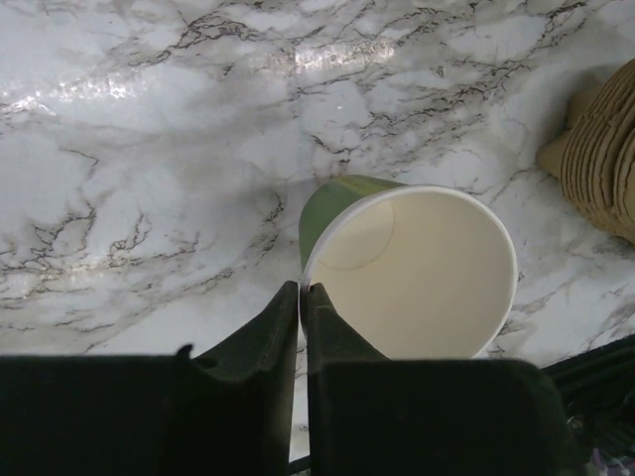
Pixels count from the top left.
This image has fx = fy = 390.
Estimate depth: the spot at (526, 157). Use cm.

28.8cm

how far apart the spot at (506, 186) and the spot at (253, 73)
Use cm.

20.0cm

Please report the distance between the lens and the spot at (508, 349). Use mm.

349mm

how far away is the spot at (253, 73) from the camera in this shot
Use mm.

212mm

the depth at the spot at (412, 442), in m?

0.030m

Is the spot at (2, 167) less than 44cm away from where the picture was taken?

yes

